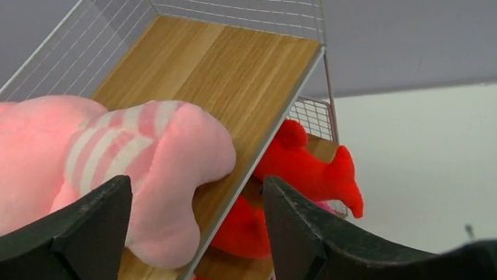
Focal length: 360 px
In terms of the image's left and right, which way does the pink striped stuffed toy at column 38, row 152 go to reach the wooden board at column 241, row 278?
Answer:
right
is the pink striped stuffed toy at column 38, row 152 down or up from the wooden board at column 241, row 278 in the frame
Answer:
up
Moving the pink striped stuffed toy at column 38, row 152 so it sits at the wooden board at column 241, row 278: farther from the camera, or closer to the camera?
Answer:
farther
